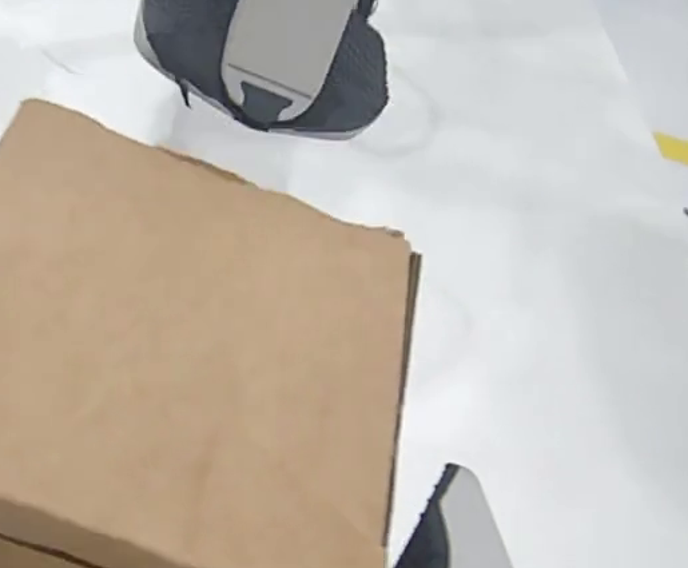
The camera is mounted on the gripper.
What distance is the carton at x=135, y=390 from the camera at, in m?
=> I'd estimate 0.087 m.
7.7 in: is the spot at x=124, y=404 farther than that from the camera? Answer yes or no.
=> no
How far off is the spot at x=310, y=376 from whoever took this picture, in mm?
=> Somewhere near 104 mm.
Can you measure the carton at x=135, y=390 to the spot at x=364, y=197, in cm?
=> That's roughly 20.7 cm.
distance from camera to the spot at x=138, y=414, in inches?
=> It's about 3.4 in away.
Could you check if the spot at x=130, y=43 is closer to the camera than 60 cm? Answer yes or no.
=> yes
